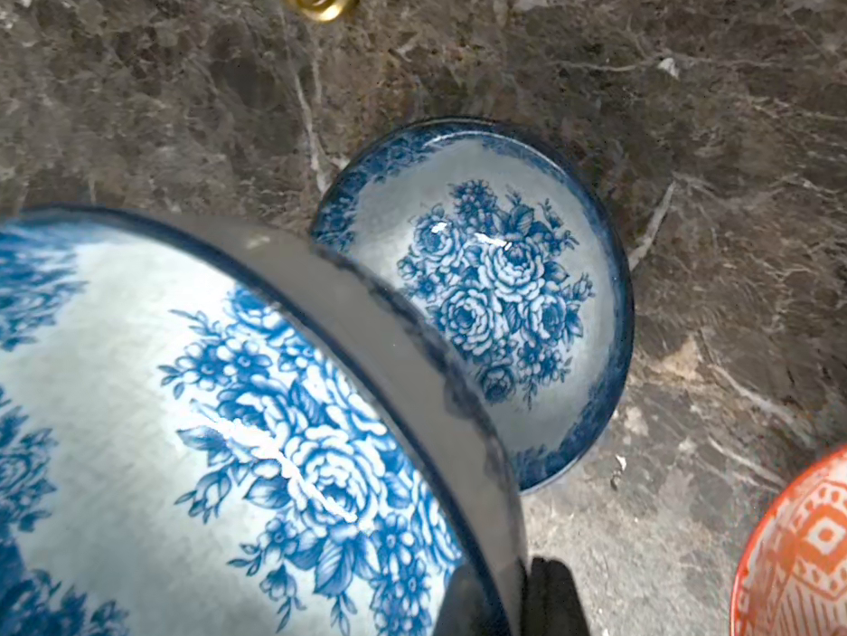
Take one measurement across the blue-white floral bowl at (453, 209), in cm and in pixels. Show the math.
True span: about 10.6 cm
Opposite edges: (387, 137), (613, 408)
Apparent span = sqrt((613 - 387)^2 + (408 - 137)^2) = 353 px
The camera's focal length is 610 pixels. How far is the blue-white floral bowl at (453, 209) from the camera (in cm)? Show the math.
Distance = focal length * true span / apparent span = 610 * 10.6 / 353 = 18.3 cm
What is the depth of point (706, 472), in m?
0.23
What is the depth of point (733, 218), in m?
0.22
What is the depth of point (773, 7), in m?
0.21
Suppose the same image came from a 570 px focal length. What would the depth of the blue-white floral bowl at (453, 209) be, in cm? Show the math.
Distance = focal length * true span / apparent span = 570 * 10.6 / 353 = 17.1 cm
